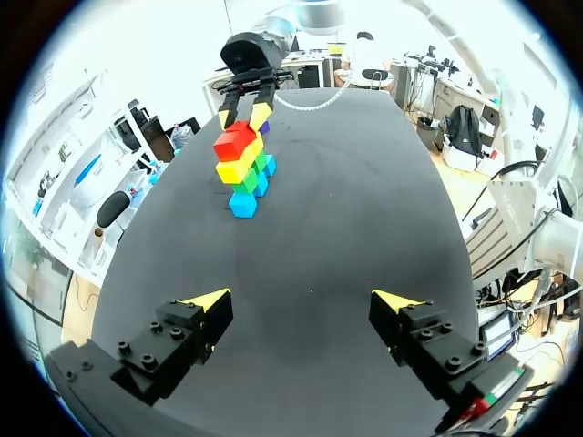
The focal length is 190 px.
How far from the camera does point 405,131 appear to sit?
408 mm

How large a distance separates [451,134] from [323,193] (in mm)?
1835

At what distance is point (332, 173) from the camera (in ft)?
1.086

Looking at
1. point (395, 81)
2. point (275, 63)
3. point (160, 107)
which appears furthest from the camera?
point (395, 81)

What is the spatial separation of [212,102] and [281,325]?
10.814ft

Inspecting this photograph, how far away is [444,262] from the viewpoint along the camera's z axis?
0.209 m

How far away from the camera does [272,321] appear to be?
0.200 meters

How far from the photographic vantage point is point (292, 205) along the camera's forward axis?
298 millimetres

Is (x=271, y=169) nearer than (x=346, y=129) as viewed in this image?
Yes

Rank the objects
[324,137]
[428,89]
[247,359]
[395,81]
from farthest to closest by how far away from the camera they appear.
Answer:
[395,81] > [428,89] > [324,137] > [247,359]

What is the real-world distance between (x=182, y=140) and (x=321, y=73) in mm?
1836

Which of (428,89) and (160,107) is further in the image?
(160,107)

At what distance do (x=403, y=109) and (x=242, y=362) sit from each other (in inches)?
118.23

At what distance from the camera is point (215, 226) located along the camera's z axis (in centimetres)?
29.2

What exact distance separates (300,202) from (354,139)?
220mm

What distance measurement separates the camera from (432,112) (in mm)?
1544

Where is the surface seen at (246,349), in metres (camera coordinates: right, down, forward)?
(-0.062, 0.146, 0.181)

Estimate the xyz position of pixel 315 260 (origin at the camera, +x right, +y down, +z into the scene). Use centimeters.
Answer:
(2.0, 4.8, 23.9)

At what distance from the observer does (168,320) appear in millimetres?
59

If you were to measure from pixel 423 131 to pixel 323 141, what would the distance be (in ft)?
5.635

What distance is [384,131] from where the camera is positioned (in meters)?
0.409

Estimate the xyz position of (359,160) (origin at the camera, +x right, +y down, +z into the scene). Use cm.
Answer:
(11.5, -12.0, 34.6)

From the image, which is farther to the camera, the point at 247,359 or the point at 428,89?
the point at 428,89
